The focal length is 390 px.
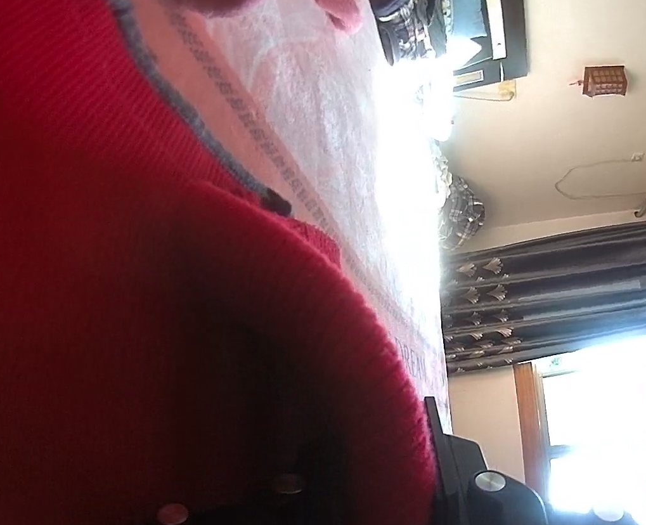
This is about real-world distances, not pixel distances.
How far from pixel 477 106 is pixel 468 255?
1.283 metres

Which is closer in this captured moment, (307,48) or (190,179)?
(190,179)

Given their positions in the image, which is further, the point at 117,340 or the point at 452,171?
the point at 452,171

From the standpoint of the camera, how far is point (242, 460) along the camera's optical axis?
14.4 cm

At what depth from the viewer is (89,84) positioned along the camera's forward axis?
0.341 feet

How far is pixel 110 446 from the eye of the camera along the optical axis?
9.3 centimetres

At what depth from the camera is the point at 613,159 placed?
1.982 metres

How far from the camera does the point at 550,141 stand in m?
1.978

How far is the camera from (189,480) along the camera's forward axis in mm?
117

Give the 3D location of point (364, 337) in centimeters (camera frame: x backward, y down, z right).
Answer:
(-9.7, 1.9, 1.0)

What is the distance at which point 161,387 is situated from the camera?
0.120m

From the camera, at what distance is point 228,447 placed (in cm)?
14.0

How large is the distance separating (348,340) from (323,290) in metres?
0.016

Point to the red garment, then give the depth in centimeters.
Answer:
(72, 194), 9.9 centimeters

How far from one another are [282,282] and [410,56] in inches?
44.94

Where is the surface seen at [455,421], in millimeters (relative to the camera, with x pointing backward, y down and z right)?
(-2412, 1099, 898)

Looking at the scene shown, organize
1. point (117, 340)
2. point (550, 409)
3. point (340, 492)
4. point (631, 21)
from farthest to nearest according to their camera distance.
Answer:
point (550, 409)
point (631, 21)
point (117, 340)
point (340, 492)

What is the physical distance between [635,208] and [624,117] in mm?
1147
